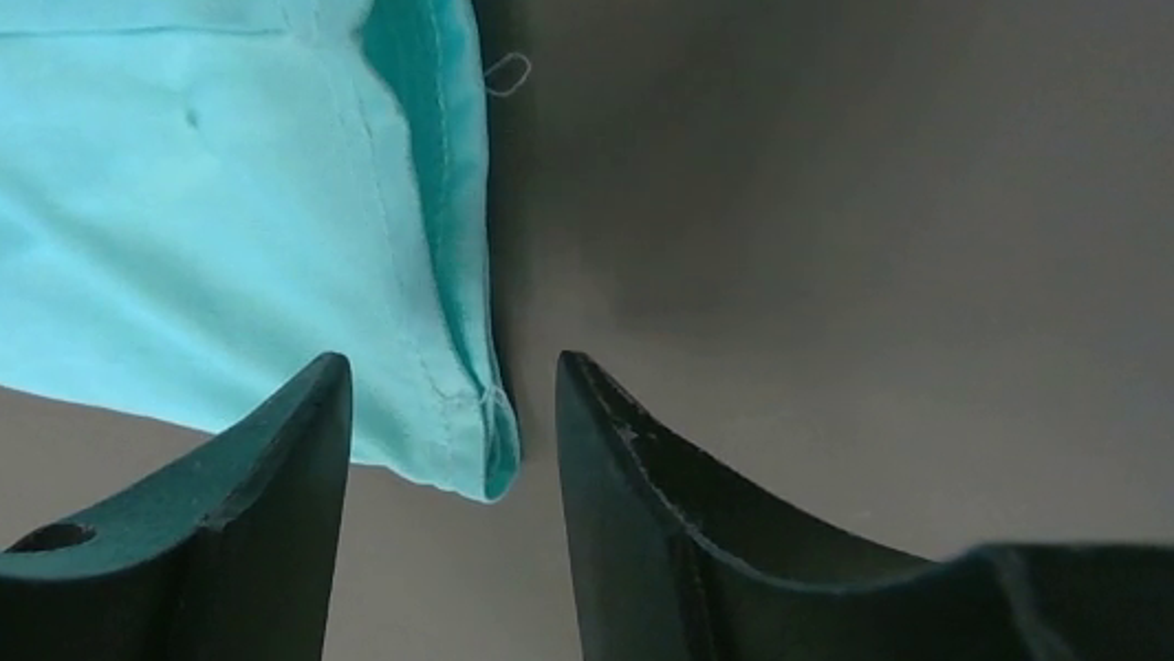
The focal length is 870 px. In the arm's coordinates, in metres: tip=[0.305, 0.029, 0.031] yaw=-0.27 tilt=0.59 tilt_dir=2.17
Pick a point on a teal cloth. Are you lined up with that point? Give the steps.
Teal cloth: at (128, 135)
Going straight down, the gripper lands at: (492, 322)
Error right in the picture ≈ -0.079 m
Error up in the picture ≈ 0.025 m
Picture right, in the arm's axes = (cos(yaw), sin(yaw)) = (cos(-0.27), sin(-0.27)) = (0.964, -0.267)
Picture up, in the arm's axes = (-sin(yaw), cos(yaw)) = (0.267, 0.964)
Move = error right × picture right + error up × picture up = -0.079 × (0.964, -0.267) + 0.025 × (0.267, 0.964) = (-0.069, 0.045) m
Target = tip + move = (0.305, 0.029) + (-0.069, 0.045) = (0.236, 0.074) m
Length of the move = √((-0.069)² + 0.045²) = 0.082 m
Lined up (within 0.02 m)? 0.082 ≥ 0.02, so no
